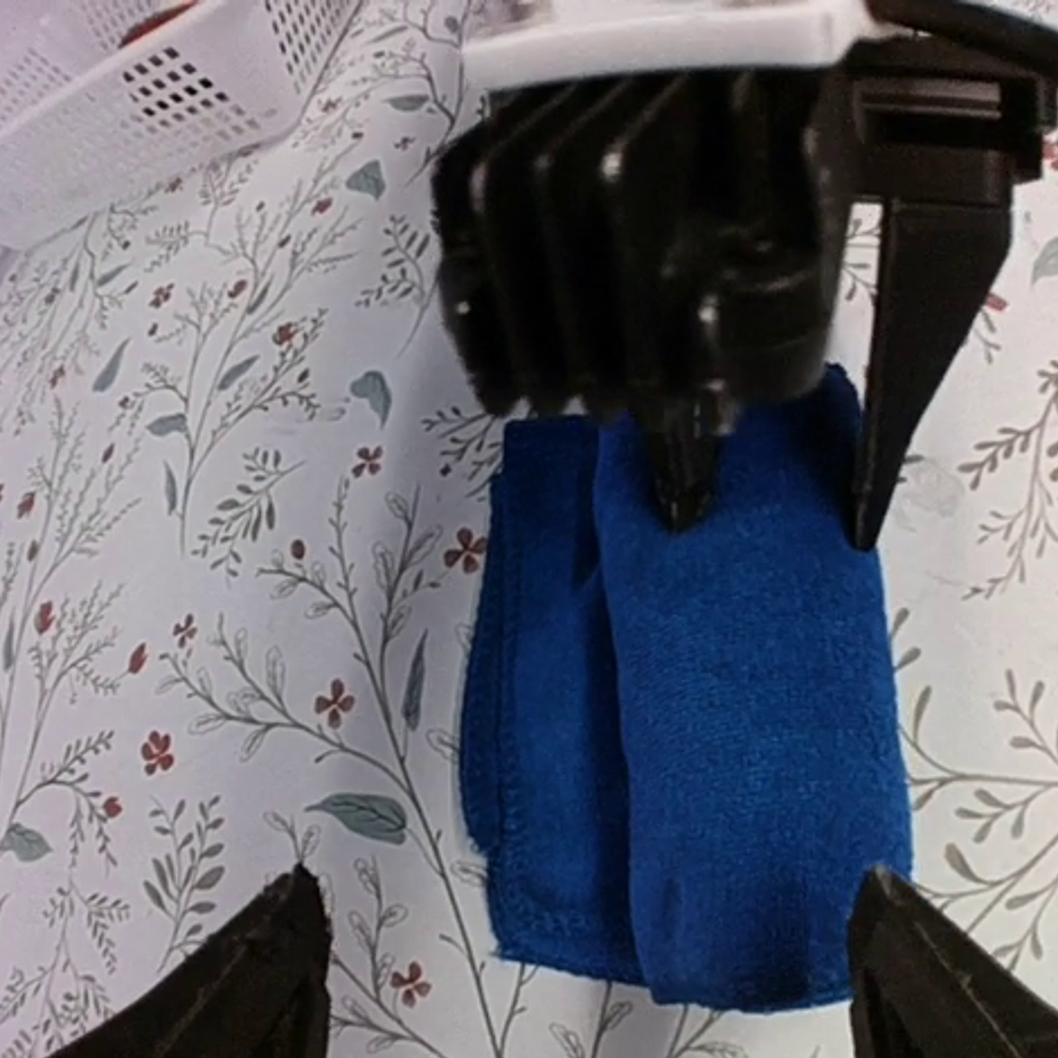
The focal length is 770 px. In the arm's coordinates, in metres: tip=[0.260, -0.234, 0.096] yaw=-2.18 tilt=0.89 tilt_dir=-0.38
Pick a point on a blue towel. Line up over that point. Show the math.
Blue towel: pixel (685, 798)
Going straight down, the gripper lands at: (655, 896)
Gap right in the image: about 0.006 m
Gap up in the image: about 0.019 m
Image right, in the arm's axes = (cos(yaw), sin(yaw)) = (cos(-2.18), sin(-2.18)) = (-0.572, -0.820)
Image up, in the arm's axes = (-sin(yaw), cos(yaw)) = (0.820, -0.572)
Move = gap right * image right + gap up * image up = 0.006 * (-0.572, -0.820) + 0.019 * (0.820, -0.572) = (0.012, -0.016) m
New position = tip + move = (0.260, -0.234) + (0.012, -0.016) = (0.272, -0.250) m
Distance to move = sqrt(0.012^2 + (-0.016)^2) = 0.02000 m
Lined up already (within 0.02 m)? 0.02000 >= 0.02, so no
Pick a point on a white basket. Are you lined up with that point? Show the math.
White basket: pixel (75, 122)
Going straight down, the gripper lands at: (655, 896)
Gap right in the image: about -0.282 m
Gap up in the image: about 0.331 m
Image right, in the arm's axes = (cos(yaw), sin(yaw)) = (cos(-2.18), sin(-2.18)) = (-0.572, -0.820)
Image up, in the arm's axes = (-sin(yaw), cos(yaw)) = (0.820, -0.572)
Move = gap right * image right + gap up * image up = -0.282 * (-0.572, -0.820) + 0.331 * (0.820, -0.572) = (0.433, 0.042) m
New position = tip + move = (0.260, -0.234) + (0.433, 0.042) = (0.693, -0.192) m
Distance to move = sqrt(0.433^2 + 0.042^2) = 0.435 m
Lined up (within 0.02 m)? 0.435 >= 0.02, so no
